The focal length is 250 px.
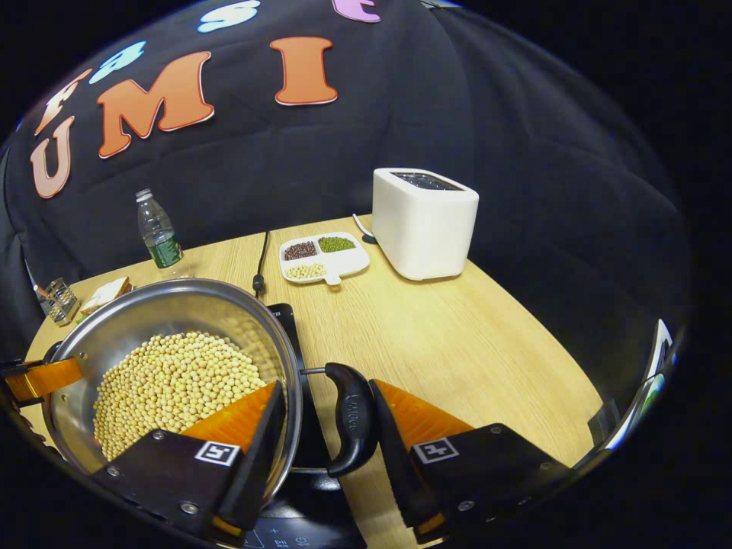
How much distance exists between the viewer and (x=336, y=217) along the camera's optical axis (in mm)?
710

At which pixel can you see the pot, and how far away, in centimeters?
[176, 357], 18.0 centimeters

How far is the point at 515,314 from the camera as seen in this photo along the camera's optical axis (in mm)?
317

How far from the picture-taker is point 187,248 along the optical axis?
1.859 ft

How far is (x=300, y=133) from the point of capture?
510 mm

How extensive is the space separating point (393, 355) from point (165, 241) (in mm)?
427

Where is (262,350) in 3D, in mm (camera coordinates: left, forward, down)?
(84, 182, 73)

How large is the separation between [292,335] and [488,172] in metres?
0.79

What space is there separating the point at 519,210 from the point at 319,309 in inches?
27.17

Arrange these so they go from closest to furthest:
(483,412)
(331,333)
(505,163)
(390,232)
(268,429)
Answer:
(268,429) → (483,412) → (331,333) → (390,232) → (505,163)

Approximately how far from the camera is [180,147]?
0.39 meters

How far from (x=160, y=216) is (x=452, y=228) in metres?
0.48

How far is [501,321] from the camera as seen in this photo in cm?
30.8

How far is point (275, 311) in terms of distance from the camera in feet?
0.88

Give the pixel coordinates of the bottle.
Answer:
(160, 232)

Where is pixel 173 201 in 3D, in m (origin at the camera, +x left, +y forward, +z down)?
(0.494, 0.470, -0.228)

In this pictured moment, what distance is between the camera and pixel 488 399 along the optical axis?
20.9 cm

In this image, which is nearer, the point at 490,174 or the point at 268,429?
the point at 268,429

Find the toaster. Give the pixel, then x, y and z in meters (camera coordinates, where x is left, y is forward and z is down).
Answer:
[424,221], at (-0.080, 0.315, -0.079)

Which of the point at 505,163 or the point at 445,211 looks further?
the point at 505,163

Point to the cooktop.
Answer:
[286,319]
